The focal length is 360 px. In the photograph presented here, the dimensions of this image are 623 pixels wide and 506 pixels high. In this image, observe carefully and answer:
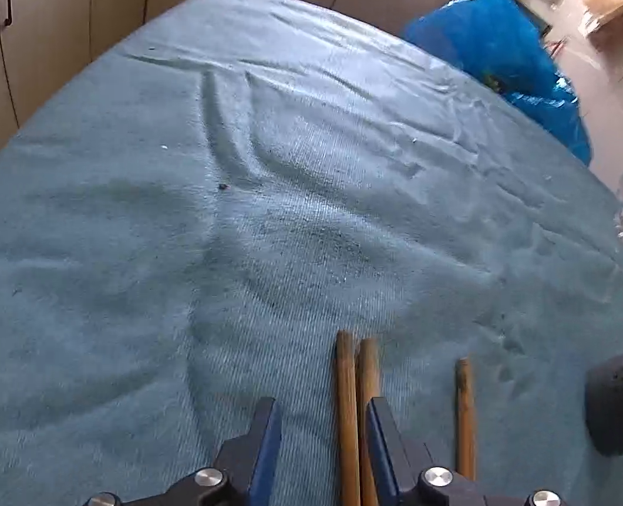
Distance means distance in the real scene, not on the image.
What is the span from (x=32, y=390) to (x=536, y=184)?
0.404 m

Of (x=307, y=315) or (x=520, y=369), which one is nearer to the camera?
(x=307, y=315)

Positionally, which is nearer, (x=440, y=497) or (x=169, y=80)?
(x=440, y=497)

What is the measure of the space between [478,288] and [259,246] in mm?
127

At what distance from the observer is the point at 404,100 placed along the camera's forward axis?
287 mm

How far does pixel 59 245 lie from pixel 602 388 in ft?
1.064

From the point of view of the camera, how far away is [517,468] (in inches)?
5.54

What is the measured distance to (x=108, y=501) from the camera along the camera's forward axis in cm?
5.7

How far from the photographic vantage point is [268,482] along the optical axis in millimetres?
79

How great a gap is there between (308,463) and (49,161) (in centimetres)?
18.9

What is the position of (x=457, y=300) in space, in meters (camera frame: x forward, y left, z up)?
(0.183, -0.079, -0.024)

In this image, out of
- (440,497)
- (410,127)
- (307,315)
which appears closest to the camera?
(440,497)

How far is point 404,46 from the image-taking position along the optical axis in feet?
1.221

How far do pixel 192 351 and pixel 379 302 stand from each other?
0.286 ft

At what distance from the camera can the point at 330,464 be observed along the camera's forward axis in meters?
0.118

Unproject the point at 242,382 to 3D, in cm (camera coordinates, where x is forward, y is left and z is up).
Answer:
(12.6, 2.6, -4.7)

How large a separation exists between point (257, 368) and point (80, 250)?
91 mm

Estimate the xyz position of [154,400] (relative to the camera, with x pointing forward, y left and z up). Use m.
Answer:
(0.112, 0.057, -0.050)

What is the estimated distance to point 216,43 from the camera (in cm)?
25.0

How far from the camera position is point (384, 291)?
0.557 feet

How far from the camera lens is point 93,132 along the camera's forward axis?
166mm

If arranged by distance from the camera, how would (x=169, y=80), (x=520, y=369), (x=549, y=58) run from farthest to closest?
(x=549, y=58) → (x=169, y=80) → (x=520, y=369)

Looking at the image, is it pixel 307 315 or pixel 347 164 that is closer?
pixel 307 315
